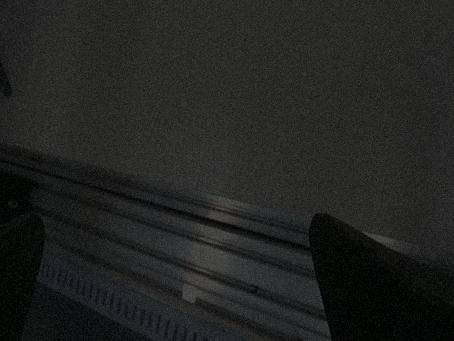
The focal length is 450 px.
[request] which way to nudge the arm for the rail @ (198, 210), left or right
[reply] right
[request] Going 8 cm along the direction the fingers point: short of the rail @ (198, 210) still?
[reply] yes
